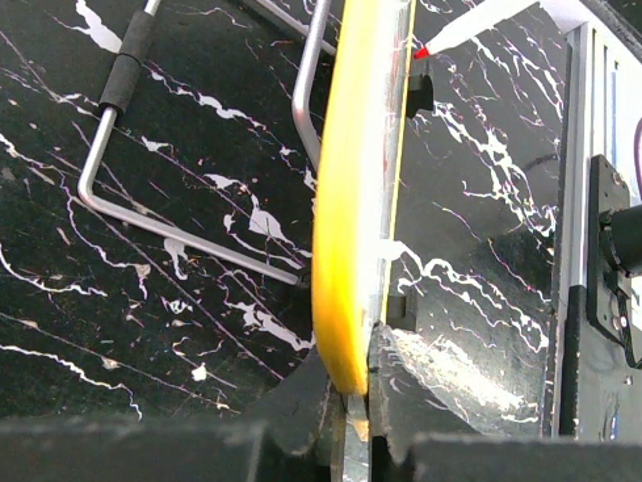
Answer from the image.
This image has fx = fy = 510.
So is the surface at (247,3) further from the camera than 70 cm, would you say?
nope
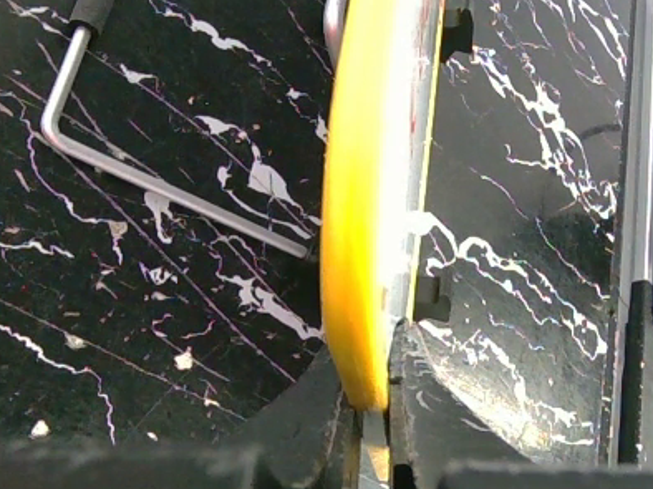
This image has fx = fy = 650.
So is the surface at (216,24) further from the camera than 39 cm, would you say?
nope
